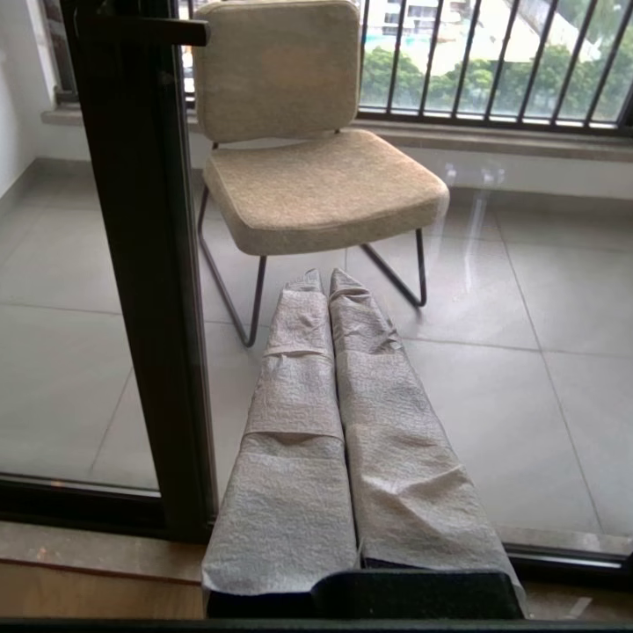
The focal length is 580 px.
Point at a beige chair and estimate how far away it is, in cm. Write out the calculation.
Pixel: (312, 157)
Endpoints: (204, 173), (427, 167)
Span in the image = sqrt((427 - 204)^2 + (173 - 167)^2) = 223 px
Actual span: about 65.5 cm
Depth = focal length * actual span / span in the image = 580 * 65.5 / 223 = 170.4 cm
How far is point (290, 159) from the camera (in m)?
1.772
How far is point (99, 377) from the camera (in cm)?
161.8
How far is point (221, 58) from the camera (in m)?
1.659
